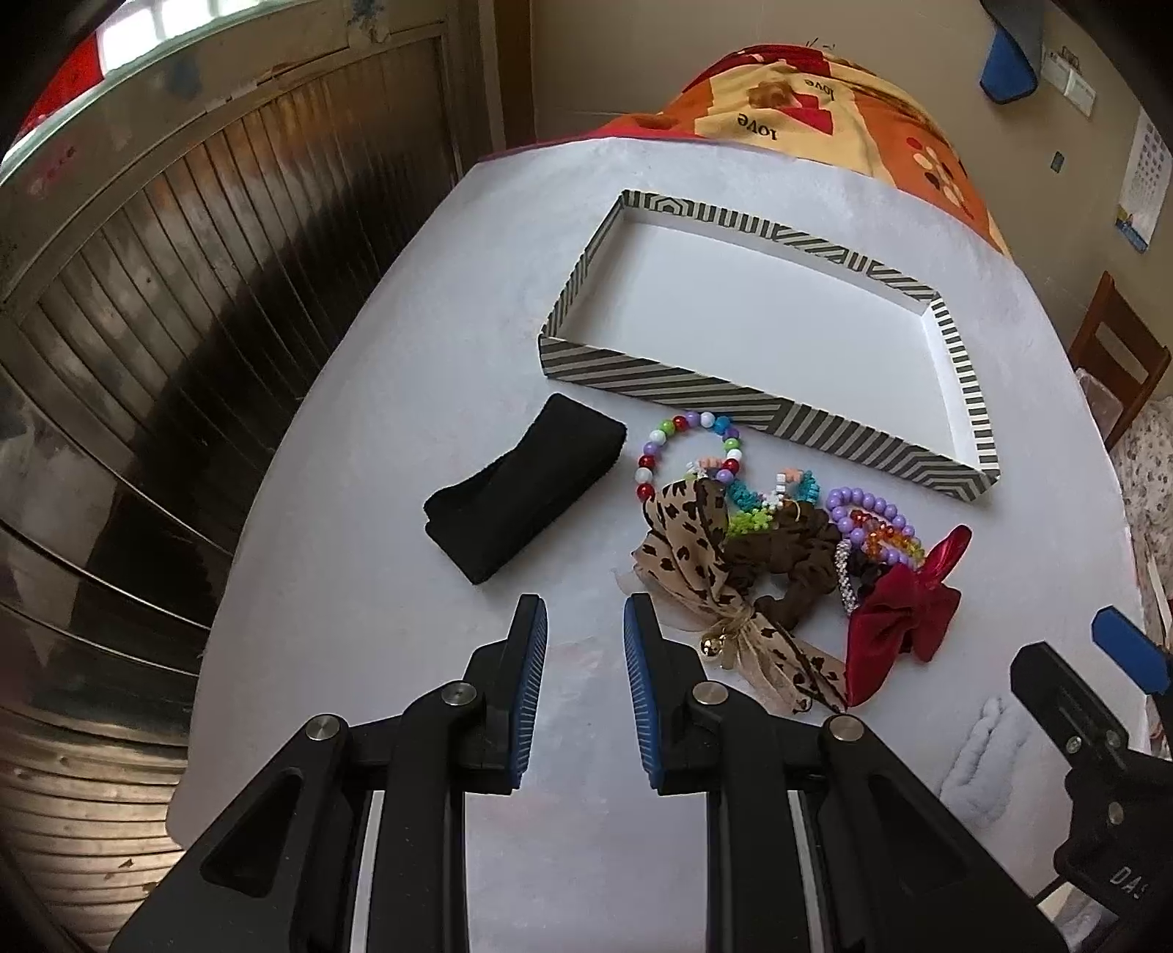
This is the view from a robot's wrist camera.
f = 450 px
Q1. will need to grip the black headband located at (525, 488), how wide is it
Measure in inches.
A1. 1.7 inches

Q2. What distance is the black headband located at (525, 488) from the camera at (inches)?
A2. Around 8.4 inches.

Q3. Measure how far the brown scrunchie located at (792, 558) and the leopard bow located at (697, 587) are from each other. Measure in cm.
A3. About 5.4 centimetres apart.

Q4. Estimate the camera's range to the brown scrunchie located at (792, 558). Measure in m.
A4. 0.207 metres, roughly.

